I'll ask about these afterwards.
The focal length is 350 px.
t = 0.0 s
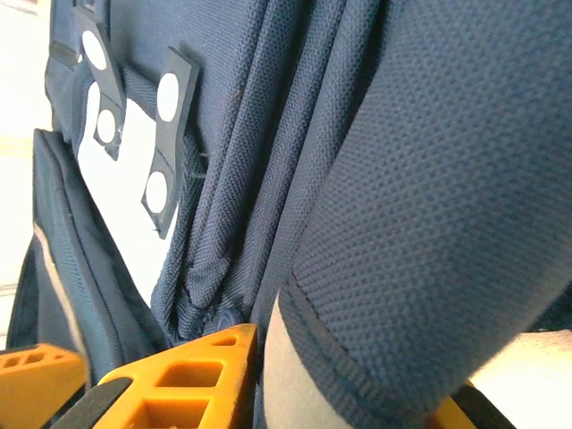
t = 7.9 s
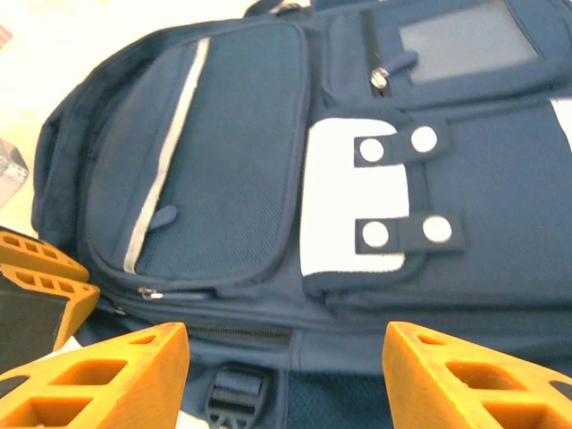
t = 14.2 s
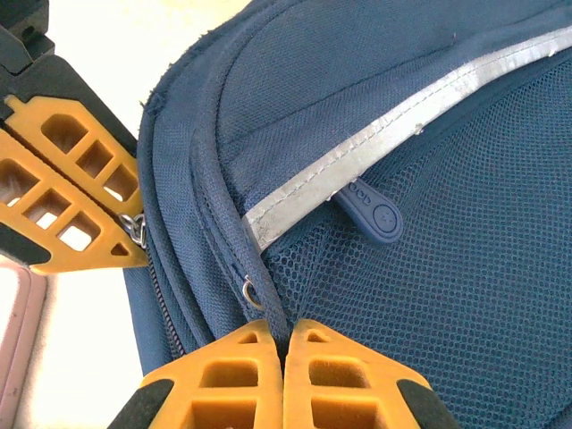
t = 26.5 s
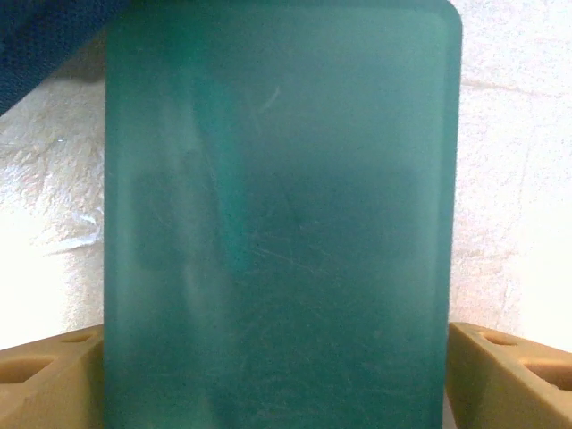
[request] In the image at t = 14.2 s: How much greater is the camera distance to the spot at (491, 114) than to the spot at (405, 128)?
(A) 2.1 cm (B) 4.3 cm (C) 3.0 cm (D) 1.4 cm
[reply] B
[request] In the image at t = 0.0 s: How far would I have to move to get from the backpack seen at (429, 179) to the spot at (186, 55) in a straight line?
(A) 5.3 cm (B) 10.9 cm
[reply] B
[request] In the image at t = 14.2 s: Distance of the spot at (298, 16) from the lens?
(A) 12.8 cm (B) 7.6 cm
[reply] A
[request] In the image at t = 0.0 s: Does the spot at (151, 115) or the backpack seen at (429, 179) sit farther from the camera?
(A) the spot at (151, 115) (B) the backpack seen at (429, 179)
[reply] A
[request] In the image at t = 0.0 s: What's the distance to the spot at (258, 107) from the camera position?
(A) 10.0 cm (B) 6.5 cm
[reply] A
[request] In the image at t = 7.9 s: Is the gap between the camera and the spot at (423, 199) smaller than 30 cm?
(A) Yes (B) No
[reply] A
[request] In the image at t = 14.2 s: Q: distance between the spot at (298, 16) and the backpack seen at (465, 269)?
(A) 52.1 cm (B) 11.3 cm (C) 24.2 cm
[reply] B
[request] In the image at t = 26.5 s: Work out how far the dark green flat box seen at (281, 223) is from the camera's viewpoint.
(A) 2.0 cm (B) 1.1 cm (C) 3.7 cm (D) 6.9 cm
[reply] D
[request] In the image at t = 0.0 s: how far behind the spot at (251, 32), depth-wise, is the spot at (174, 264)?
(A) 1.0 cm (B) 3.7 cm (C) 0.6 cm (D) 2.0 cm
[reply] B
